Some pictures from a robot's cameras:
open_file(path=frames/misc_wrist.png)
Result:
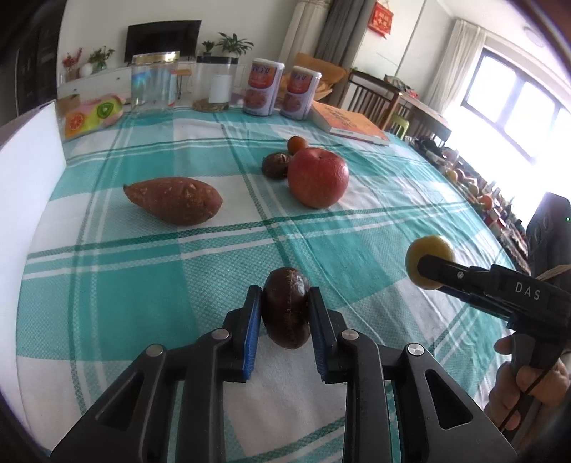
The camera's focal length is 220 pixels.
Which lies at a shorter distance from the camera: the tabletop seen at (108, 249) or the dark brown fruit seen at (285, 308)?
the dark brown fruit
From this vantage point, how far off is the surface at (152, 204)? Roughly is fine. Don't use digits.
fifteen centimetres
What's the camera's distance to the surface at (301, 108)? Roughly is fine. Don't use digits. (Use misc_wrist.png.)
forty-two centimetres
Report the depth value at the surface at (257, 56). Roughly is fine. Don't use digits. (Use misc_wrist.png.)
one hundred ninety-nine centimetres
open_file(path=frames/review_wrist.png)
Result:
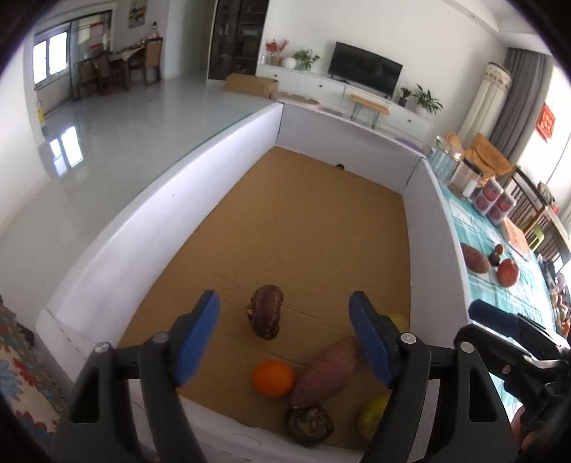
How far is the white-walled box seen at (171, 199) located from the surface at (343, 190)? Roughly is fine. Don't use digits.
twenty-eight centimetres
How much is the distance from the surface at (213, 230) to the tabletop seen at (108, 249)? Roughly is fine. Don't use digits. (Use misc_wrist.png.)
ten centimetres
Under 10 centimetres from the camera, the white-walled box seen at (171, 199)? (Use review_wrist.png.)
no
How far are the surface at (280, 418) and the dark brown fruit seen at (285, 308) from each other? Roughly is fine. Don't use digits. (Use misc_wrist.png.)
seven centimetres
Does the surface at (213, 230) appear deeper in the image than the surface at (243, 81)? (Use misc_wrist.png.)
no
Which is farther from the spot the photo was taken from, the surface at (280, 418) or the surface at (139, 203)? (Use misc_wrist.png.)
the surface at (139, 203)
